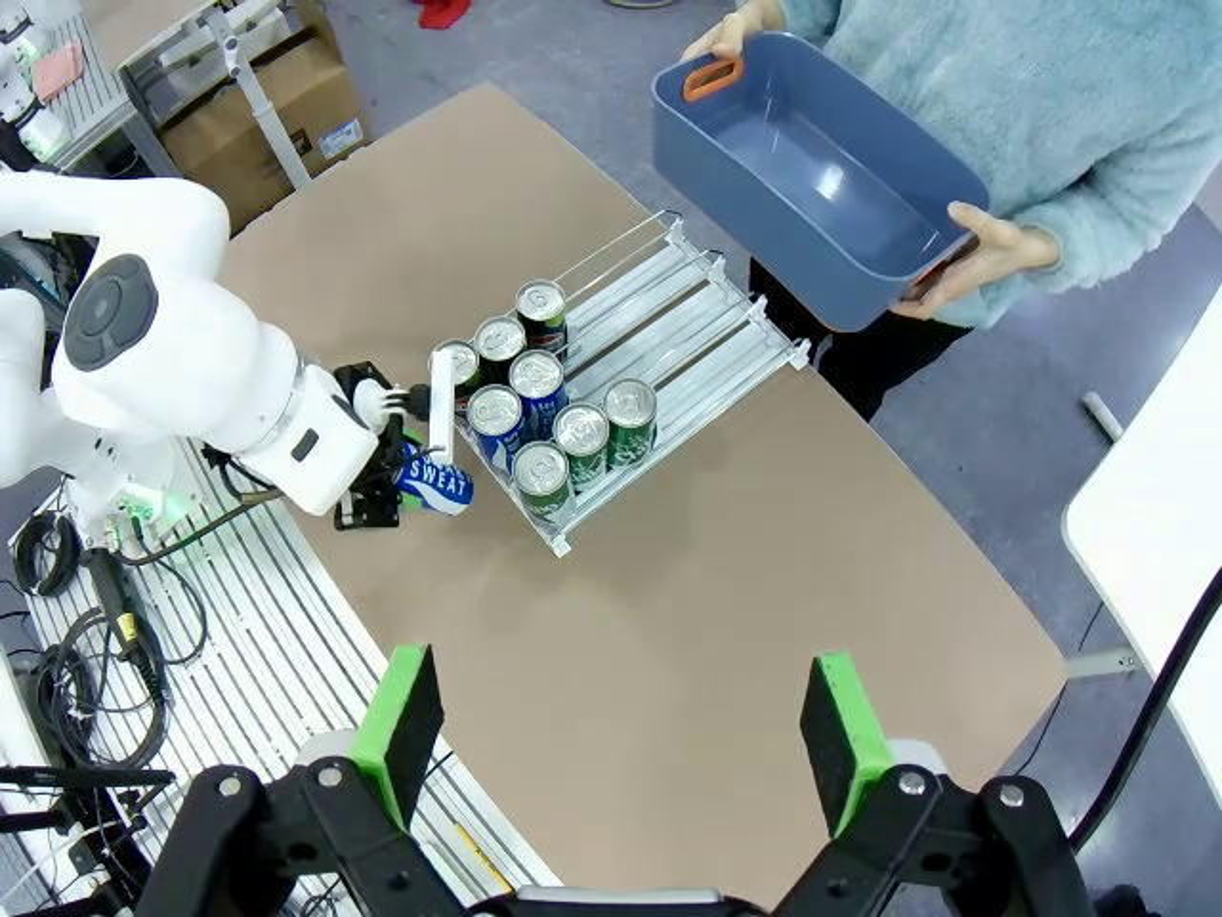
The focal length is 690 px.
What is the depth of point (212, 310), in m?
0.32
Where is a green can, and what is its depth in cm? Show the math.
Position in the image: (541, 467)
Opposite edges: (517, 487), (568, 478)
Apparent span = √((568 − 517)² + (487 − 478)²) = 52 px
Physical span ≈ 4.6 cm
Depth = focal length × physical span ÷ apparent span = 690 × 4.6 ÷ 52 = 61.0 cm
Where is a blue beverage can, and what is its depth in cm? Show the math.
Position in the image: (493, 409)
Opposite edges: (476, 435), (525, 426)
Apparent span = √((525 − 476)² + (435 − 426)²) = 50 px
Physical span ≈ 4.6 cm
Depth = focal length × physical span ÷ apparent span = 690 × 4.6 ÷ 50 = 63.5 cm
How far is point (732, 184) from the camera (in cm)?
55.2
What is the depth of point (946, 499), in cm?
169.3
